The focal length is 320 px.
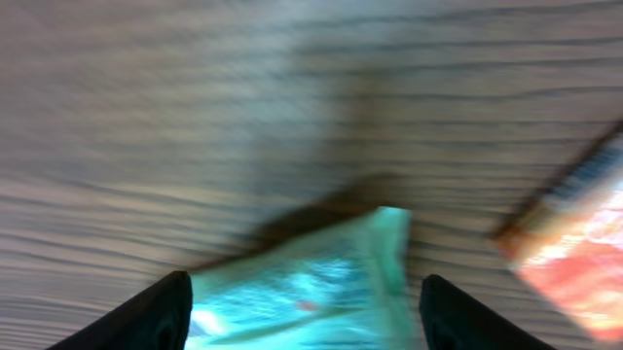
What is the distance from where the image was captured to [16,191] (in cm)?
15.6

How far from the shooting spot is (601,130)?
12.2cm

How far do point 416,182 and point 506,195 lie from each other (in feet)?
0.126

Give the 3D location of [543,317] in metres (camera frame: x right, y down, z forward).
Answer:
(0.111, 0.068, 0.148)

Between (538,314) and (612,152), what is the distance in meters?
0.081

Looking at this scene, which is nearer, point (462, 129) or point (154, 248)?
point (462, 129)

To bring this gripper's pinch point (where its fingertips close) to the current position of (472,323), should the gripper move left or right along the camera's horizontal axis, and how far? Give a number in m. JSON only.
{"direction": "right", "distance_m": 0.035}

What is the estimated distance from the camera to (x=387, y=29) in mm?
119

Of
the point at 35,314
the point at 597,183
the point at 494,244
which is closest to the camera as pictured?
the point at 597,183

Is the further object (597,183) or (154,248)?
(154,248)

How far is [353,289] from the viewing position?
14.2 centimetres

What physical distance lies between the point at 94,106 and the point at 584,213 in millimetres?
203

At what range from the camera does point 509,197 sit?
0.133 m

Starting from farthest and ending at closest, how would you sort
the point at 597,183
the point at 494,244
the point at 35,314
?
the point at 35,314, the point at 494,244, the point at 597,183

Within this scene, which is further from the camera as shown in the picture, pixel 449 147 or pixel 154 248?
pixel 154 248

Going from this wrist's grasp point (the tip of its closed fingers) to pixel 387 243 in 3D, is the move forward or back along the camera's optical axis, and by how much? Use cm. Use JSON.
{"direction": "forward", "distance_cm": 4.4}

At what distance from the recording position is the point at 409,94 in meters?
0.125

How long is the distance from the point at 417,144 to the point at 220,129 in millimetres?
83

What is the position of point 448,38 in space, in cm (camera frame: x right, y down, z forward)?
(5.2, -5.1, 11.8)

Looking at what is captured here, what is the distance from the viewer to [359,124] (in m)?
0.130

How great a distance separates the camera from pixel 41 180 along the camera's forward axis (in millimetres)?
152

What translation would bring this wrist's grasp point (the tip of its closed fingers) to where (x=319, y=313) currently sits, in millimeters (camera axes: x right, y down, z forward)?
(5, 30, 52)

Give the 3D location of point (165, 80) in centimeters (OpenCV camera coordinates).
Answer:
(-6.0, -3.9, 13.2)

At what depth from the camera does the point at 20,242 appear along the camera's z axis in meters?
0.165

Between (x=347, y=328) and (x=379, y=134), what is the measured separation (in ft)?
0.301

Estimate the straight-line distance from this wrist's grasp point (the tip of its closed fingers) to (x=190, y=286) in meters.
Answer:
0.036

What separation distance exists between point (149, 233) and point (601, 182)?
192mm
